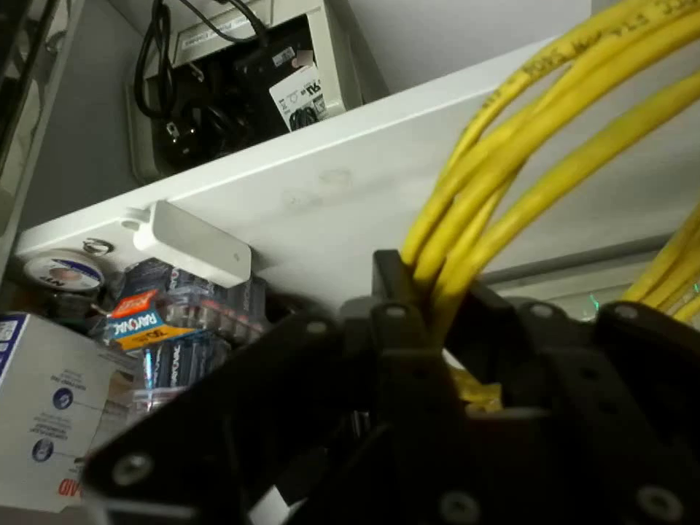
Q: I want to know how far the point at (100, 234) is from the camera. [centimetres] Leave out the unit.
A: 32.2
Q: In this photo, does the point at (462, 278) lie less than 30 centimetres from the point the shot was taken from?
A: yes
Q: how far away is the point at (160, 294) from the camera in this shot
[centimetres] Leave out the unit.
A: 32.5
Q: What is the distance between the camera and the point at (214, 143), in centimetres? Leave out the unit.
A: 51.5
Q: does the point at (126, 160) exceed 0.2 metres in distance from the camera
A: yes
